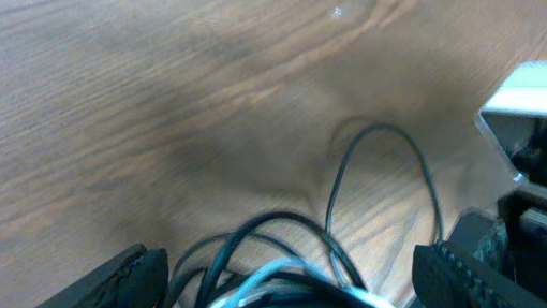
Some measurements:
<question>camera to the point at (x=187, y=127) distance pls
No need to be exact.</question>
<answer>34 cm</answer>
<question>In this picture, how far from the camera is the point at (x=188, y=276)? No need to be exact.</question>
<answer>30 cm</answer>
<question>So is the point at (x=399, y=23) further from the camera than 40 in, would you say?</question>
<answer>no</answer>
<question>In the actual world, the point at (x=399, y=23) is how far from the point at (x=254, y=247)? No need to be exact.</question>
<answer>31 cm</answer>
